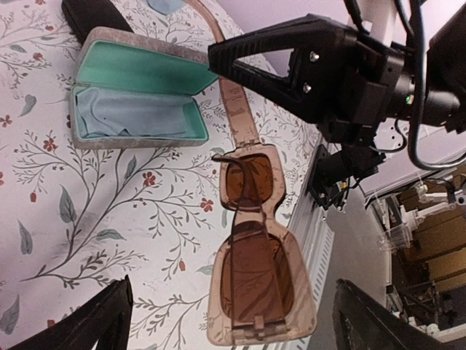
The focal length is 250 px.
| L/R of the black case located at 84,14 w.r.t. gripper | left |
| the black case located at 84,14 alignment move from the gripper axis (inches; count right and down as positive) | (-6.7, -6.3) |
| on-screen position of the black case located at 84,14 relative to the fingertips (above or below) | above |
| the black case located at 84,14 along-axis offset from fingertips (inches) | 8.2 |
